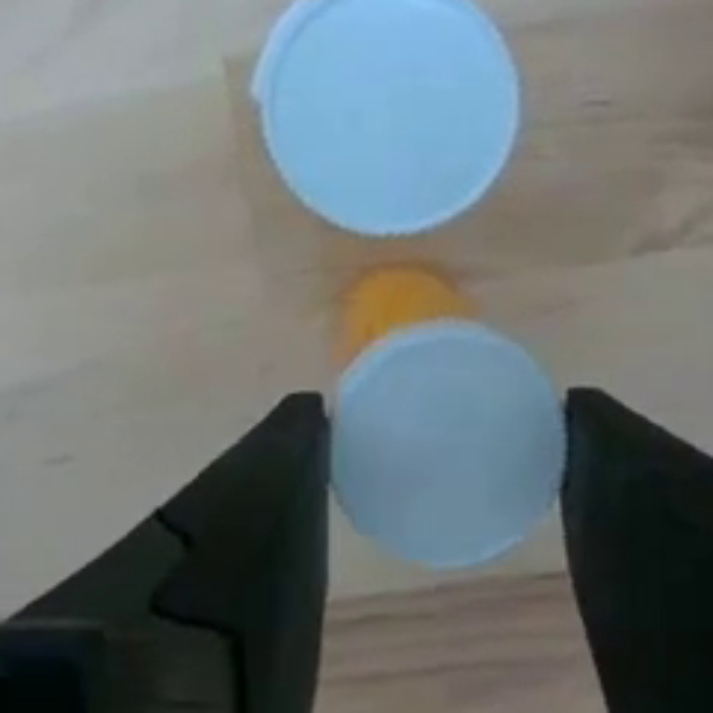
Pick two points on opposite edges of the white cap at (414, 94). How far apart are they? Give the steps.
True size ≈ 2.5 cm
Edges: (269, 152), (508, 57)
Apparent size = √((508 - 269)² + (152 - 57)²) = 257 px
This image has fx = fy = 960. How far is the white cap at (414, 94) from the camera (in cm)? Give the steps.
Depth = focal length · true size / apparent size = 960 · 2.5 / 257 = 9.3 cm
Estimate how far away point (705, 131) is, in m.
0.158
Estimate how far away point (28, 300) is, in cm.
15.7
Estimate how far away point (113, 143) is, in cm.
15.4
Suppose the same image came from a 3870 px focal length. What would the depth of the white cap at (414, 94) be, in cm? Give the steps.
Depth = focal length · true size / apparent size = 3870 · 2.5 / 257 = 37.6 cm
